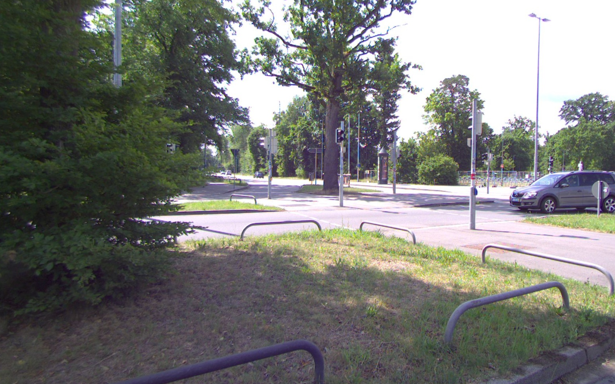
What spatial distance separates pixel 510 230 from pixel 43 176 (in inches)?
381

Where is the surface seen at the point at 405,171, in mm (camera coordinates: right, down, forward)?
(15061, -2978, 58269)

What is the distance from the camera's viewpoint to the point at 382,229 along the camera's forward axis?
10070 mm

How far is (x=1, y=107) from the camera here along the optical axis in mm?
3871

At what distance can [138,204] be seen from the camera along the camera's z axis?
475 cm

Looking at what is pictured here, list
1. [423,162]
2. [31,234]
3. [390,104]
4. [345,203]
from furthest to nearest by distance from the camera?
[390,104] → [423,162] → [345,203] → [31,234]

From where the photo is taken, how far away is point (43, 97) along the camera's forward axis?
13.1 ft

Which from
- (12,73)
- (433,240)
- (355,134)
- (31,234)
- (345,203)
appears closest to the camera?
(31,234)

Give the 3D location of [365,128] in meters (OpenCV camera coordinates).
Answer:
(11.20, -11.59, 73.19)

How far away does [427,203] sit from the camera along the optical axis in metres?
17.5

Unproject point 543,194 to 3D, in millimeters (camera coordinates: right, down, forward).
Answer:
(9537, 100, 15069)

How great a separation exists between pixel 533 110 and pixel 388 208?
18.2m

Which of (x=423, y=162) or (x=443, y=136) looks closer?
(x=423, y=162)

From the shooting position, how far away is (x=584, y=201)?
49.5 ft

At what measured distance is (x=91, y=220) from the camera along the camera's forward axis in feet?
12.9

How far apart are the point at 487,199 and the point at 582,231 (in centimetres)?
1034

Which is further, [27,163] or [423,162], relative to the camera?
[423,162]

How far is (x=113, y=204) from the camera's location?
13.5 feet

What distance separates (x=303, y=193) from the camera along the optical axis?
22.1 m

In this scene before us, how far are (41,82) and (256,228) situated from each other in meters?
6.40

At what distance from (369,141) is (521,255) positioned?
6722cm

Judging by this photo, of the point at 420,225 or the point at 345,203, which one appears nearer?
the point at 420,225

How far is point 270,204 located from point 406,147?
48326 mm
